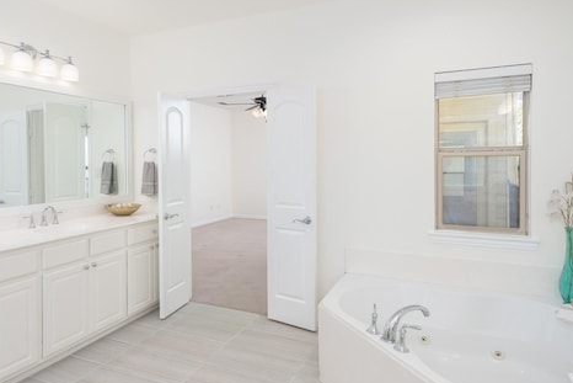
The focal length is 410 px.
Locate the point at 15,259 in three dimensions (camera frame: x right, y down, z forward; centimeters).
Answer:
(-168, 42, 239)

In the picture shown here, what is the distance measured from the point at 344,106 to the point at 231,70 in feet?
3.71

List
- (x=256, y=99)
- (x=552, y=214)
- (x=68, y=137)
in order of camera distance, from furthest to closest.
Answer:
(x=256, y=99) > (x=68, y=137) > (x=552, y=214)

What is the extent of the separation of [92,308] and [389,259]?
2352 millimetres

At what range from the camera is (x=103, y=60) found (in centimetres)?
389

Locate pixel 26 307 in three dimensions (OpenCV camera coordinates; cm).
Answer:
(-166, 74, 245)

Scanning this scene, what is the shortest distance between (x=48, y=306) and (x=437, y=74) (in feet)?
10.6

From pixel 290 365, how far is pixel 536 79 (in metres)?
2.57

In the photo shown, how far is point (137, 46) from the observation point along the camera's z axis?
4.21 metres

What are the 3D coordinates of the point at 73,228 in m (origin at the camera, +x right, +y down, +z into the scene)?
(-1.66, 0.28, 3.05)

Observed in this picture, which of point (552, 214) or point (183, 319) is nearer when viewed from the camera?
point (552, 214)

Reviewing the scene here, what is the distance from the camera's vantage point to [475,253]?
3.16 m

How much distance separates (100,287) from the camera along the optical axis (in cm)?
308

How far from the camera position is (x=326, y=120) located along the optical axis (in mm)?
3553

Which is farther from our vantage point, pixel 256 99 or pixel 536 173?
pixel 256 99

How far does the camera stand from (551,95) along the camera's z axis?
2.99 m

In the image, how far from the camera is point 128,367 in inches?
107

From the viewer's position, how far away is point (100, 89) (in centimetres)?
385

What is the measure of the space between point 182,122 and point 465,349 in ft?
9.99

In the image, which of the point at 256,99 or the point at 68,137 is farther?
the point at 256,99

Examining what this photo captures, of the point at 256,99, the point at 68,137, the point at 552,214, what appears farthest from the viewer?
the point at 256,99

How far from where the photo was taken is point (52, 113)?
11.0 ft

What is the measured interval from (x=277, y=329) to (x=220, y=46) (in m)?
2.62
